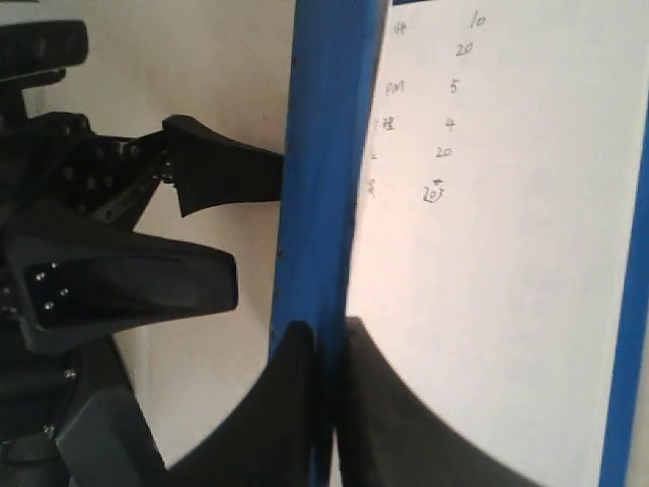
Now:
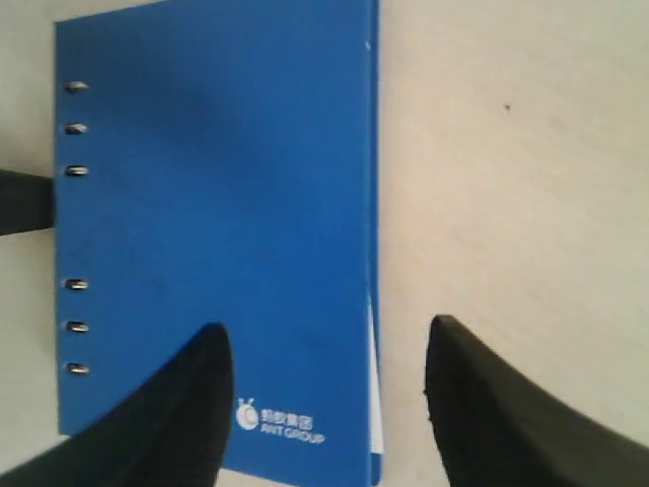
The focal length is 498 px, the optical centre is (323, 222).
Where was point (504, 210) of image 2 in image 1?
out of view
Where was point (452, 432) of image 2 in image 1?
on the gripper
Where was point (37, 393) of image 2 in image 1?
[237, 349]
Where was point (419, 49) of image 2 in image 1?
out of view
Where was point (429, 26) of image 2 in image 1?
out of view
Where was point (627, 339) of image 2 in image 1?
out of view
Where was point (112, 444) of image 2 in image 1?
on the gripper
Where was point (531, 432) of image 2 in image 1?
on the gripper
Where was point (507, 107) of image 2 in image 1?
out of view
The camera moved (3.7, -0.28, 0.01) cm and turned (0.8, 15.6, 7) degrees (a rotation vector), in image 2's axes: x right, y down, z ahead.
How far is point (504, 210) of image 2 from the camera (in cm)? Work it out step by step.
In image 1: out of view, so can't triangulate
Depth ~ 16.2 cm
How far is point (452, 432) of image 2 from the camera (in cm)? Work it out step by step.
In image 1: it moves with the camera, so can't triangulate
Depth ~ 9.9 cm
